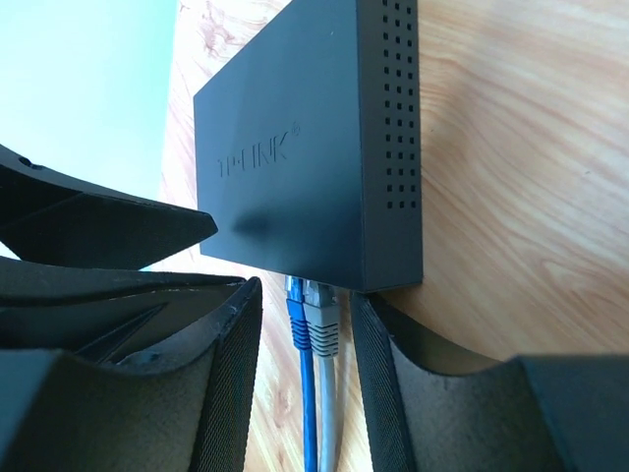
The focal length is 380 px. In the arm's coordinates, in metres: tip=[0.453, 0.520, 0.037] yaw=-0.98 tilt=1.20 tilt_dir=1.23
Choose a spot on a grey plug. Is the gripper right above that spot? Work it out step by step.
Grey plug: at (324, 319)
Going straight down, the gripper lands at: (307, 286)
Gap right in the image ≈ 0.005 m
Gap up in the image ≈ -0.013 m
Image right, in the arm's axes = (cos(yaw), sin(yaw)) = (cos(-0.98), sin(-0.98)) = (0.557, -0.830)
Image up, in the arm's axes = (-sin(yaw), cos(yaw)) = (0.830, 0.557)
Move = gap right × image right + gap up × image up = 0.005 × (0.557, -0.830) + (-0.013) × (0.830, 0.557) = (-0.008, -0.011) m
Target = tip + move = (0.453, 0.520) + (-0.008, -0.011) = (0.445, 0.509) m
Distance to move = √((-0.008)² + (-0.011)²) = 0.014 m
Lined up (within 0.02 m)? 0.014 < 0.02, so yes
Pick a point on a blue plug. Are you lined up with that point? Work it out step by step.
Blue plug: at (298, 314)
Going straight down, the gripper lands at: (307, 286)
Gap right in the image ≈ -0.010 m
Gap up in the image ≈ -0.014 m
Image right, in the arm's axes = (cos(yaw), sin(yaw)) = (cos(-0.98), sin(-0.98)) = (0.557, -0.830)
Image up, in the arm's axes = (-sin(yaw), cos(yaw)) = (0.830, 0.557)
Move = gap right × image right + gap up × image up = -0.010 × (0.557, -0.830) + (-0.014) × (0.830, 0.557) = (-0.017, 0.001) m
Target = tip + move = (0.453, 0.520) + (-0.017, 0.001) = (0.436, 0.521) m
Distance to move = √((-0.017)² + 0.001²) = 0.017 m
Lined up (within 0.02 m)? 0.017 < 0.02, so yes
